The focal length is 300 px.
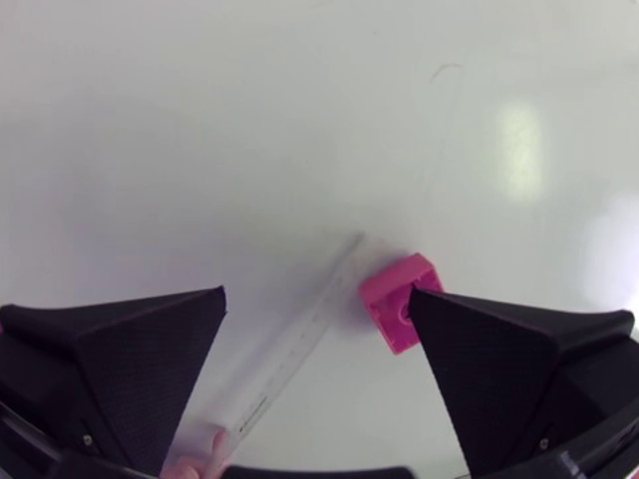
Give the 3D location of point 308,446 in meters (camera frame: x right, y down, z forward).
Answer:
(-0.007, 0.140, 0.168)

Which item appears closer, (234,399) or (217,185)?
(217,185)

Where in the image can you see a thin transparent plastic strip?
(293, 354)

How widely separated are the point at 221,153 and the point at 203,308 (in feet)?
0.220

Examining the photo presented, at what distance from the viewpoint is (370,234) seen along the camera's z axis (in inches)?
5.31

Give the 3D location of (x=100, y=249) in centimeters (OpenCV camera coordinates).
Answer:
(-11.8, 0.8, 13.2)

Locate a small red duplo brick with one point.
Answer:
(398, 305)

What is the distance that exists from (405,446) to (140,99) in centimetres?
26.8

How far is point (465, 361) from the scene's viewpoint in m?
0.076

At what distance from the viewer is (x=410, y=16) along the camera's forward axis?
0.360 feet

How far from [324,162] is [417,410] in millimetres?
160

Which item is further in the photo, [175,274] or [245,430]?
[245,430]

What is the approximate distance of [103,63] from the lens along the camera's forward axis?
108 millimetres

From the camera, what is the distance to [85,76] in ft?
0.356

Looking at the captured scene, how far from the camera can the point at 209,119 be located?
0.120 m

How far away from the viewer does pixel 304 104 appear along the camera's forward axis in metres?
0.120

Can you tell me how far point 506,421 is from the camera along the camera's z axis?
0.054 metres

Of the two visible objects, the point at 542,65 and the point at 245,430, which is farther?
the point at 245,430

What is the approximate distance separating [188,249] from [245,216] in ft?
0.109
